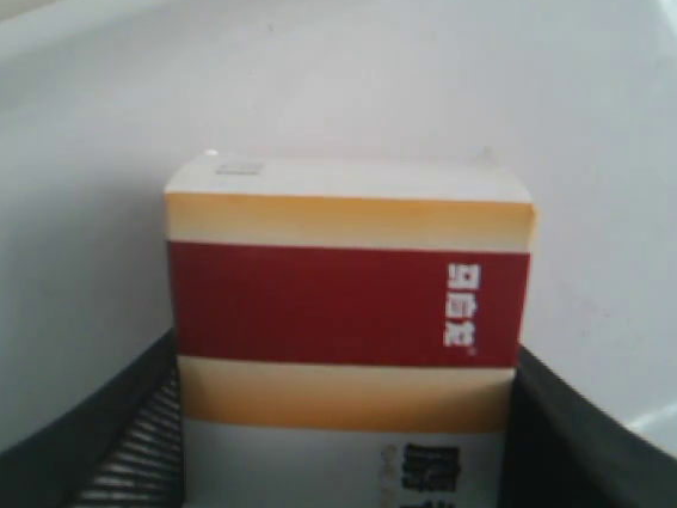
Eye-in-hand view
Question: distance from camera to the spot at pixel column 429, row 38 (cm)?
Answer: 13.4

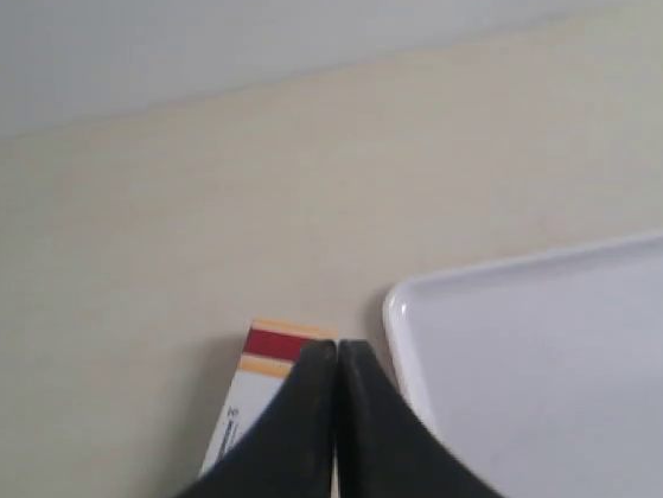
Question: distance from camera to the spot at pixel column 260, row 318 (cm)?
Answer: 41.6

